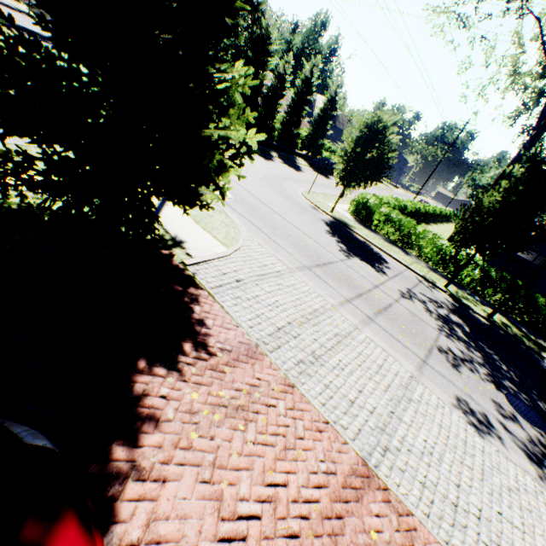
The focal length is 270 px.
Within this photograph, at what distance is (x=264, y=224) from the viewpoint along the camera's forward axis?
11.5 meters

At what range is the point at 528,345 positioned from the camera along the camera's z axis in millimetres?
12469

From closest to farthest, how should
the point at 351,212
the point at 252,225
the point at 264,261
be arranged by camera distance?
1. the point at 264,261
2. the point at 252,225
3. the point at 351,212

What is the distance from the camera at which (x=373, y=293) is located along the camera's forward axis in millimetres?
10320

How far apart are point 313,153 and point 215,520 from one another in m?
43.0

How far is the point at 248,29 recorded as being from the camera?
2655cm

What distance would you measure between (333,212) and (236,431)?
1673 cm

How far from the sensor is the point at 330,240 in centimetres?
1352

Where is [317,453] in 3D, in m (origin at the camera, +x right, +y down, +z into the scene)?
(0.69, 2.76, 4.18)

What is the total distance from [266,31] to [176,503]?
33637 millimetres

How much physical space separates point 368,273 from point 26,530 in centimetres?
1185

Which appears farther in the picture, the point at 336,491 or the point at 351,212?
the point at 351,212

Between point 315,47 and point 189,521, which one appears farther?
point 315,47

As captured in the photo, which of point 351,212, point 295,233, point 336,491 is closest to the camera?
point 336,491

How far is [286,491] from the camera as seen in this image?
11.3ft

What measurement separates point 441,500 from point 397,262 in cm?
1249

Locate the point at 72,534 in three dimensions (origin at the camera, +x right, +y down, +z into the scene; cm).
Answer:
(-124, 161, 168)

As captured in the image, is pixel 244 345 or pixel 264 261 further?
pixel 264 261

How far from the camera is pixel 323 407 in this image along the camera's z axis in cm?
507

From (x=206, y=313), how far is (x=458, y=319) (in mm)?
11278

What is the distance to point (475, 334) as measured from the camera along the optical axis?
36.6 feet

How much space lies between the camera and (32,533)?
1566 mm

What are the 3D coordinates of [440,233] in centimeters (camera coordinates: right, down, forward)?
(2132, -505, 3472)
